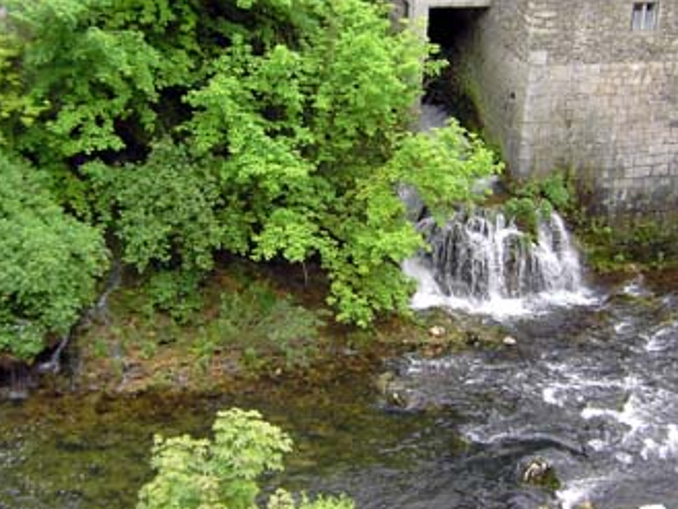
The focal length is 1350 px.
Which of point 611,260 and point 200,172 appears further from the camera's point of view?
point 611,260

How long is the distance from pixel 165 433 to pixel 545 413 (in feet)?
24.7

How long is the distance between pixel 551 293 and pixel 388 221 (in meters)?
5.10

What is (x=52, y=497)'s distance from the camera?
23740 mm

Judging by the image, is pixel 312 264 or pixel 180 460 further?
pixel 312 264

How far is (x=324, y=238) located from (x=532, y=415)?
569cm

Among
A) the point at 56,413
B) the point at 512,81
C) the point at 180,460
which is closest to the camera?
the point at 180,460

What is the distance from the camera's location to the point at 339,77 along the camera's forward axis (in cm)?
2869

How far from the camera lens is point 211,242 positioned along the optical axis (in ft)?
91.3

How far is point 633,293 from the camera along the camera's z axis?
3227 centimetres

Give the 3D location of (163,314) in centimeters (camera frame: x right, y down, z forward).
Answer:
(-368, 125, 2835)

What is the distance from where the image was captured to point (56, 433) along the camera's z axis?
1002 inches

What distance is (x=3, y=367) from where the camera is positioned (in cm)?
2641

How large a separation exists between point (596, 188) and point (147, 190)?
39.1 feet

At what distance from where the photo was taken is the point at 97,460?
81.3 feet

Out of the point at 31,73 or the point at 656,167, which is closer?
the point at 31,73

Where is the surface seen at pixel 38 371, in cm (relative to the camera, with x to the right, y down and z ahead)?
(-598, 234, 2679)

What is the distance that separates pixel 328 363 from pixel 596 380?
5.57 metres

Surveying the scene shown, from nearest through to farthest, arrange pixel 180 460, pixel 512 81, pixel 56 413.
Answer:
pixel 180 460 → pixel 56 413 → pixel 512 81

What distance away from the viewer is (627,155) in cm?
3372

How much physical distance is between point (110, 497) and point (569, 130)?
15.1 meters

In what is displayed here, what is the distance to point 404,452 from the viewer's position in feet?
84.4

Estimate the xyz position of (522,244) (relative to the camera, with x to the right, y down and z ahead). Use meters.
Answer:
(4.25, -0.25, 31.68)
